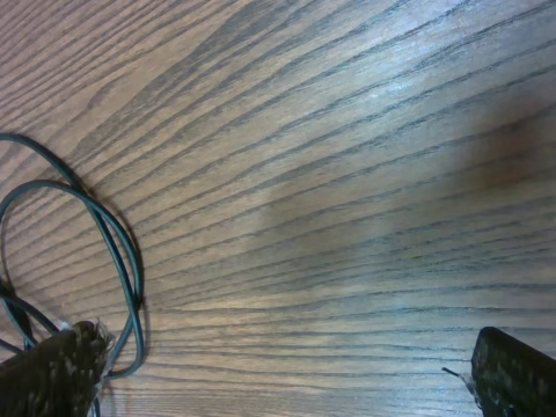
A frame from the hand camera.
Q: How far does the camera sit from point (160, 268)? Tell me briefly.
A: Estimated at 20.5 centimeters.
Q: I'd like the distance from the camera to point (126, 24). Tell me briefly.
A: Around 17.2 centimeters.
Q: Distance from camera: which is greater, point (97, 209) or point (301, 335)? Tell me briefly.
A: Point (97, 209) is deeper.
